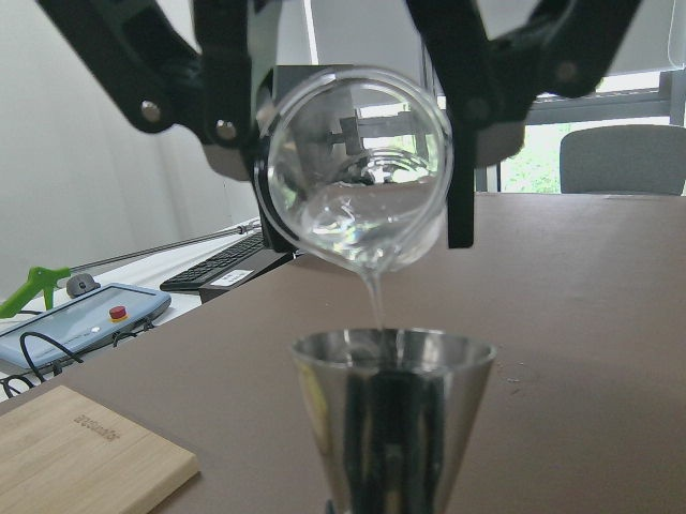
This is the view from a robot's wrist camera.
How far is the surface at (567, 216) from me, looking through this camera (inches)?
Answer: 38in
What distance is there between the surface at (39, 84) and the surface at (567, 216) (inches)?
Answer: 95in
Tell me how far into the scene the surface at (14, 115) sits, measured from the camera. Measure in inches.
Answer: 89in
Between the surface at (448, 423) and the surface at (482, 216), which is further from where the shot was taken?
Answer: the surface at (482, 216)
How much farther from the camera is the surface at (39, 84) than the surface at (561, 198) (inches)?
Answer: 48in
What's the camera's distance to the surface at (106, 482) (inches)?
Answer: 16in
